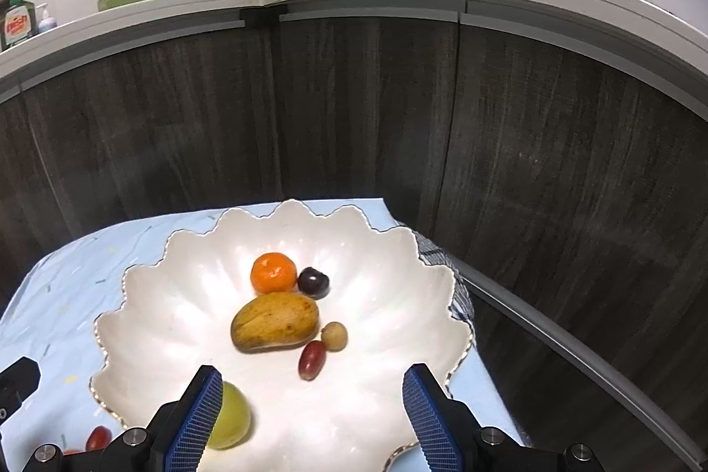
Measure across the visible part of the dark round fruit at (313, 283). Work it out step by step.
True span ≈ 3.1 cm
Endpoints: (298, 275), (327, 291)
Span in pixels = sqrt((327 - 298)^2 + (291 - 275)^2) = 33 px
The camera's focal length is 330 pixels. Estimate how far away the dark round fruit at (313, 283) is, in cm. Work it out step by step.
Distance = focal length * true span / span in pixels = 330 * 3.1 / 33 = 31.0 cm
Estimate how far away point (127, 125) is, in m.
0.438
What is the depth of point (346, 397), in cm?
24.2
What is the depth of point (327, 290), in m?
0.321
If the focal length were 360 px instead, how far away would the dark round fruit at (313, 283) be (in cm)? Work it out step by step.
Distance = focal length * true span / span in pixels = 360 * 3.1 / 33 = 33.8 cm
